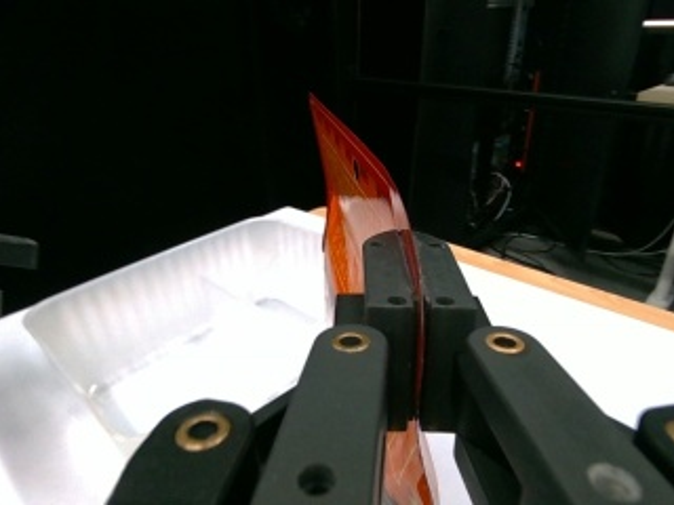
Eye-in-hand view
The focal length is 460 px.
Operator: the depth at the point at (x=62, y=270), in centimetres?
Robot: Roughly 116.7 cm
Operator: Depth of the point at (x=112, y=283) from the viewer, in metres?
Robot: Roughly 0.384 m
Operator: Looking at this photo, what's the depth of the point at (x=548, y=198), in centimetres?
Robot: Roughly 181.4 cm
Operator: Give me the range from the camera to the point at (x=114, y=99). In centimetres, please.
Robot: Roughly 115.8 cm
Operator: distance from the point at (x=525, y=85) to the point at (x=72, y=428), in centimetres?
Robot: Roughly 205.2 cm
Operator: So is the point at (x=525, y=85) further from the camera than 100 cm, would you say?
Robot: Yes
